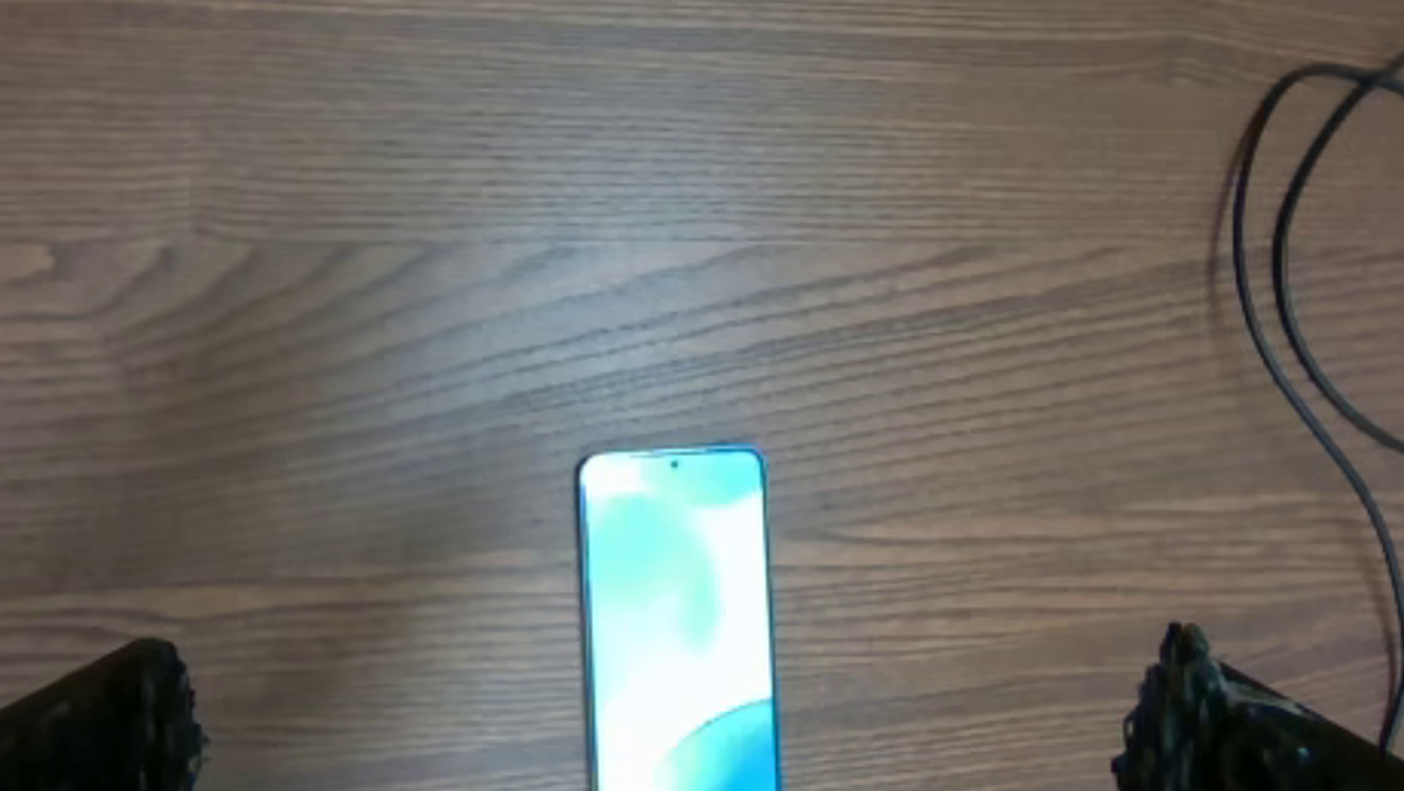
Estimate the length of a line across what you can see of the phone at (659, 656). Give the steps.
Real size ≈ 7.3 cm
Edge pixels: (587, 661), (769, 650)
Apparent size = √((769 − 587)² + (661 − 650)²) = 182 px
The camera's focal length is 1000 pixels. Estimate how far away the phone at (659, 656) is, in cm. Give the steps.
Depth = focal length × real size ÷ apparent size = 1000 × 7.3 ÷ 182 = 40.1 cm
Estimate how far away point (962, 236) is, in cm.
44.2
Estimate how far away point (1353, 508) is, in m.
0.488
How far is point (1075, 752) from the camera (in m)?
0.440
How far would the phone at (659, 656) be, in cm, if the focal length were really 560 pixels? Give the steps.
Depth = focal length × real size ÷ apparent size = 560 × 7.3 ÷ 182 = 22.5 cm
